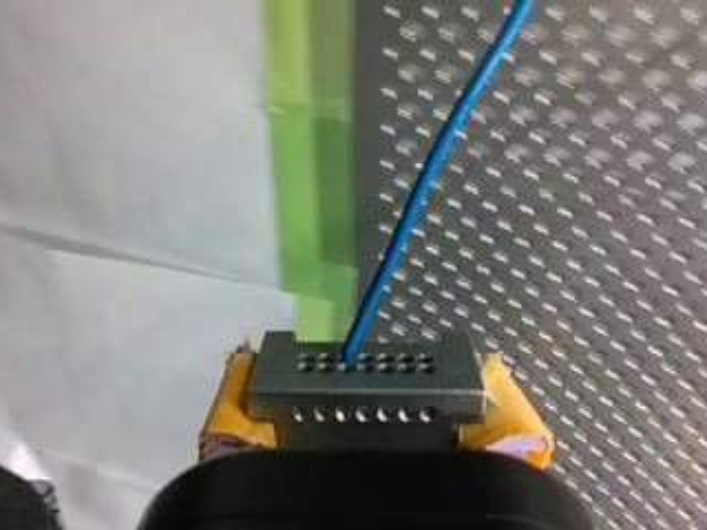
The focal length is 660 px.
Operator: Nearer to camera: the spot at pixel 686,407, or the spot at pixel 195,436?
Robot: The spot at pixel 686,407 sits closer.
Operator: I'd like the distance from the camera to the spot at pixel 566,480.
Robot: 439 millimetres, roughly.
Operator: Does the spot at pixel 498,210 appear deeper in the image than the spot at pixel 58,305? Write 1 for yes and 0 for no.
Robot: 0
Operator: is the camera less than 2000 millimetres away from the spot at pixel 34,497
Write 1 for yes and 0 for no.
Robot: 1
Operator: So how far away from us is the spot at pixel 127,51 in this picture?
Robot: About 402 millimetres.
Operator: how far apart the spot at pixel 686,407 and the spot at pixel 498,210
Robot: I get 165 millimetres.
